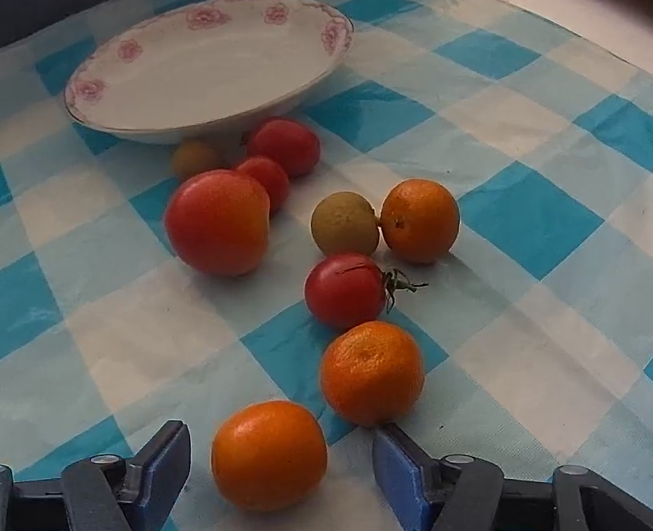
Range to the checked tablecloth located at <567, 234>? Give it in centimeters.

Roughly 22.0 centimeters.

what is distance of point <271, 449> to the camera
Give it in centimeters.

Looks like 13.8 centimeters.

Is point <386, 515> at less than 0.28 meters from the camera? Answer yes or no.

yes

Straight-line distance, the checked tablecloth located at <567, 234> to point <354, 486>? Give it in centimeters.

The distance is about 14.6 centimeters.

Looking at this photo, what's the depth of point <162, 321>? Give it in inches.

Roughly 8.0 inches from the viewpoint.

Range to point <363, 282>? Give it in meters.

0.185 meters or so.

